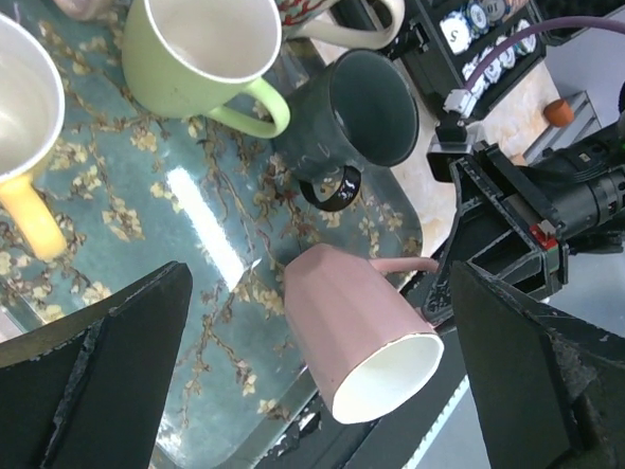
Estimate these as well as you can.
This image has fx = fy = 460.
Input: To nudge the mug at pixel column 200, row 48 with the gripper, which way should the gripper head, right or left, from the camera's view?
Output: Left.
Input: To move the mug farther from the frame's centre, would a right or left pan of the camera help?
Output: Right.
